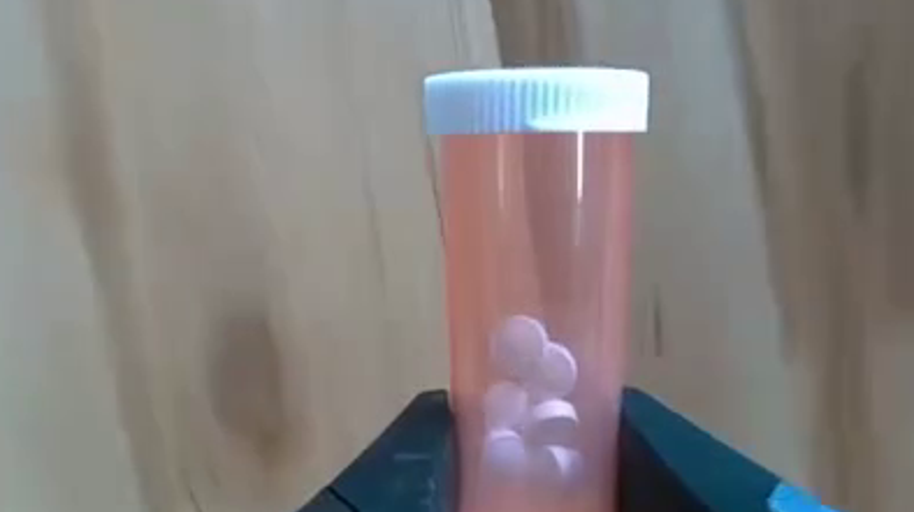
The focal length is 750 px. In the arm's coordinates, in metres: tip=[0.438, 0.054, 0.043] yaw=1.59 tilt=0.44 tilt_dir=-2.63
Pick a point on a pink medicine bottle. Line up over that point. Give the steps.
Pink medicine bottle: pixel (534, 128)
Spot straight below the gripper: (538, 418)
Offset right in the image ≈ 0.002 m
Offset up in the image ≈ 0.036 m
Image right, in the arm's axes = (cos(yaw), sin(yaw)) = (cos(1.59), sin(1.59)) = (-0.019, 1.000)
Image up, in the arm's axes = (-sin(yaw), cos(yaw)) = (-1.000, -0.019)
Move = offset right · image right + offset up · image up = 0.002 · (-0.019, 1.000) + 0.036 · (-1.000, -0.019) = (-0.036, 0.001) m
New position = tip + move = (0.438, 0.054) + (-0.036, 0.001) = (0.402, 0.055) m
Length of the move = √((-0.036)² + 0.001²) = 0.036 m
Lined up to begin with (within 0.02 m)? 0.036 ≥ 0.02, so no
